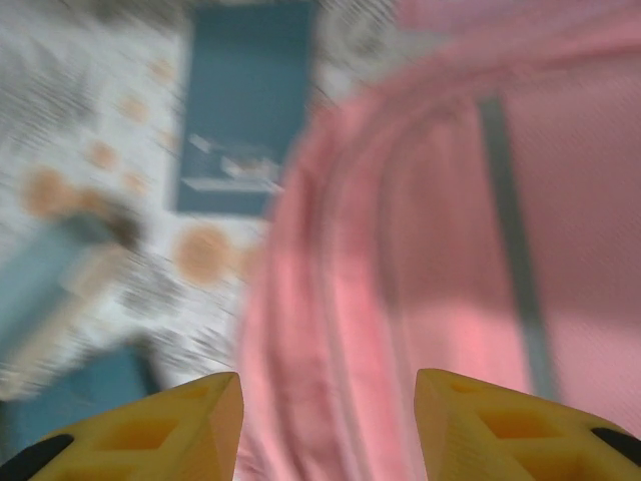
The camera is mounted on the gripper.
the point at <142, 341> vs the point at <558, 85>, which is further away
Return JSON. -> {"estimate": "point at <142, 341>"}
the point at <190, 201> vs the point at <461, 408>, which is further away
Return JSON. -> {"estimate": "point at <190, 201>"}
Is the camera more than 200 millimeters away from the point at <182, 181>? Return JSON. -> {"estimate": true}
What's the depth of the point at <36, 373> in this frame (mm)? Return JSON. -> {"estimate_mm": 286}
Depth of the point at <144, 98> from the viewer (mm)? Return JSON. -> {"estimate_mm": 292}
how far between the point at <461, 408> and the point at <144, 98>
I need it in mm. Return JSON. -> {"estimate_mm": 306}
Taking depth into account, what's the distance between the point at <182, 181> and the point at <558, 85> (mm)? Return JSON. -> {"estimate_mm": 245}
